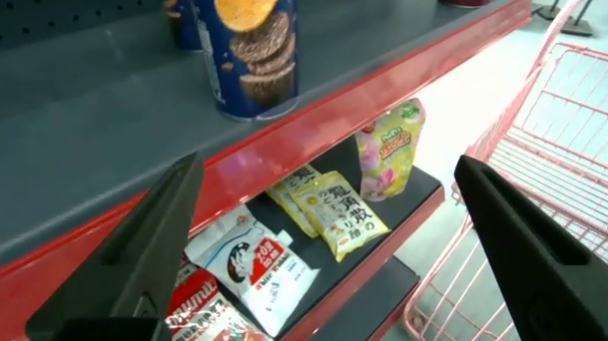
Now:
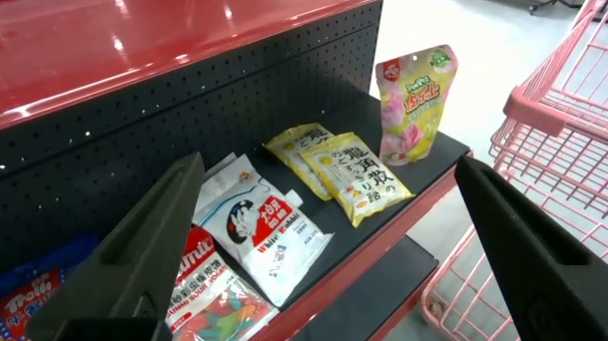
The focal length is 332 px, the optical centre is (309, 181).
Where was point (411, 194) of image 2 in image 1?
[388, 230]
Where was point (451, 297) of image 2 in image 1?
[431, 311]
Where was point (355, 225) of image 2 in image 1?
[339, 260]
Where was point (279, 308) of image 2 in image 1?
[273, 338]
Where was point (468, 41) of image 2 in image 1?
hidden
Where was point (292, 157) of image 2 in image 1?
[282, 196]
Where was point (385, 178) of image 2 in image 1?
[365, 216]
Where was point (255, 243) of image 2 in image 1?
[252, 282]
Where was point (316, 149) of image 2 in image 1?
[304, 188]
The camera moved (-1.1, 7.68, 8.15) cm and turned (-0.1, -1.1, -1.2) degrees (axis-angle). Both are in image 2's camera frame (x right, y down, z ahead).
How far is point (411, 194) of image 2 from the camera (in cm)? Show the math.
Match in image 1: (388, 230)
Lens distortion: small
Without the rotation = (388, 230) rotated by (0.1, 1.1, 1.2) degrees = (394, 231)
Disparity in y = 231 − 194 = 37 px
Pixels from centre = 231 − 181 = 50 px
Depth = (focal length × move down − pixels from centre × move ahead) / disparity = (332 × 7.68 − 50 × 8.15) / 37 = (2549.76 − 407.5) / 37 = 2142.26 / 37 = 57.9 cm
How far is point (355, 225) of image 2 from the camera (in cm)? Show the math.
Match in image 1: (339, 260)
Lens distortion: small
Without the rotation = (339, 260) rotated by (0.1, 1.1, 1.2) degrees = (344, 260)
Disparity in y = 260 − 225 = 35 px
Pixels from centre = 260 − 181 = 79 px
Depth = (focal length × move down − pixels from centre × move ahead) / disparity = (332 × 7.68 − 79 × 8.15) / 35 = (2549.76 − 643.85) / 35 = 1905.91 / 35 = 54.5 cm
